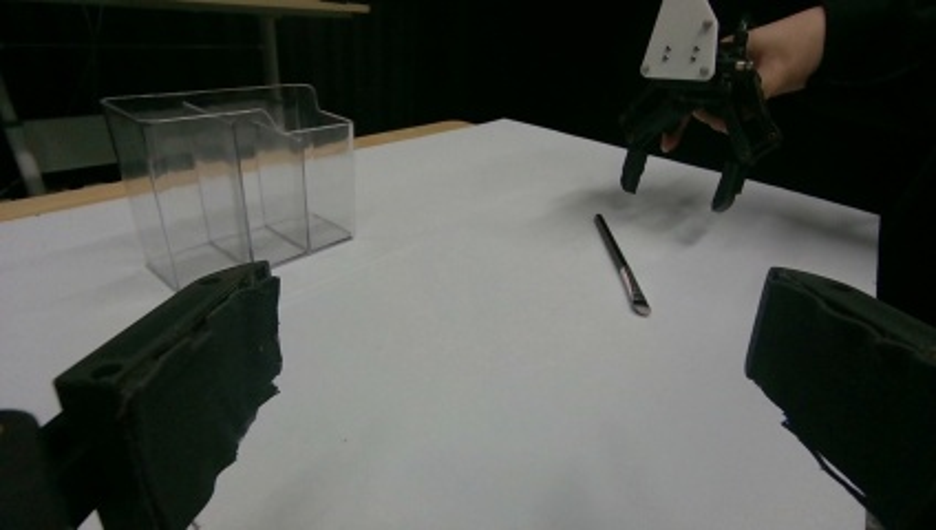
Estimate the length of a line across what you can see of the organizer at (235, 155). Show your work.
True span ≈ 13.4 cm
Edges: (130, 196), (352, 140)
Span in the image = sqrt((352 - 130)^2 + (196 - 140)^2) = 229 px
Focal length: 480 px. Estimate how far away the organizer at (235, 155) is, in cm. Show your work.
Distance = focal length * true span / span in the image = 480 * 13.4 / 229 = 28.1 cm
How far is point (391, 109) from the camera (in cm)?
270.0
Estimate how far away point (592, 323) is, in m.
0.292
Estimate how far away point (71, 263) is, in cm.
29.8
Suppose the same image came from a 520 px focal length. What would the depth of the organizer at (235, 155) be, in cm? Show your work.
Distance = focal length * true span / span in the image = 520 * 13.4 / 229 = 30.4 cm
